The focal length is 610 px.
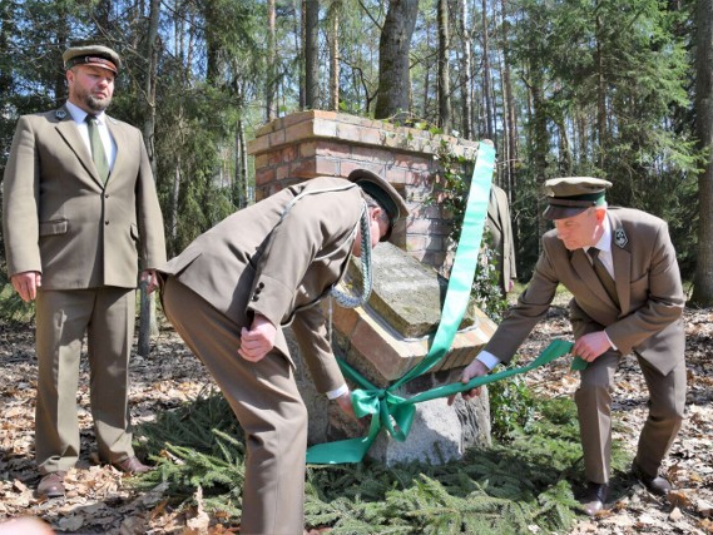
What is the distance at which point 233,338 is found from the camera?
2027mm

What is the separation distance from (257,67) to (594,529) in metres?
7.85

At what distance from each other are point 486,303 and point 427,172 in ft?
3.06

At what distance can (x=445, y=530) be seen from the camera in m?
2.32

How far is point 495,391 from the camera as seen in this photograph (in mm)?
3555

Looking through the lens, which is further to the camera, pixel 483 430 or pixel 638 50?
pixel 638 50

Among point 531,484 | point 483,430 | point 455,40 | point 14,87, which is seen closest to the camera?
point 531,484

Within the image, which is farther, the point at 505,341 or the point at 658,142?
the point at 658,142

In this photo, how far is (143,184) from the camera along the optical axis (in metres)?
3.38

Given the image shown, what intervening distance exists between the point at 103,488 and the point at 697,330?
751 centimetres

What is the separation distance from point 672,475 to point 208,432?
2443mm

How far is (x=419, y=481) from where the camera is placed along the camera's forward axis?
2.69 metres

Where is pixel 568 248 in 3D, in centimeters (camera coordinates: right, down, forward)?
(101, -9, 291)

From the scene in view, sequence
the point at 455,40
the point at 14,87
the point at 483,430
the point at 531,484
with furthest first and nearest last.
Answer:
the point at 455,40
the point at 14,87
the point at 483,430
the point at 531,484

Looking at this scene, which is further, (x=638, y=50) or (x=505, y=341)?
(x=638, y=50)

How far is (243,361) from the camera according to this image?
203cm

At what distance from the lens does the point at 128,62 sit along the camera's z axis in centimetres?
806

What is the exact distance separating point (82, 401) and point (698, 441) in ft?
13.9

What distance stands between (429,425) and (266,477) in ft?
4.14

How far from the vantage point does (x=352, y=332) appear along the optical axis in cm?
296

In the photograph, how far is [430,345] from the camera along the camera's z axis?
2936 mm

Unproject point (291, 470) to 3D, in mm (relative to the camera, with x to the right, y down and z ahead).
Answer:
(-211, 657, 1982)

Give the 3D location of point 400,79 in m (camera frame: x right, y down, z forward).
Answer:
(0.49, -2.08, 6.79)
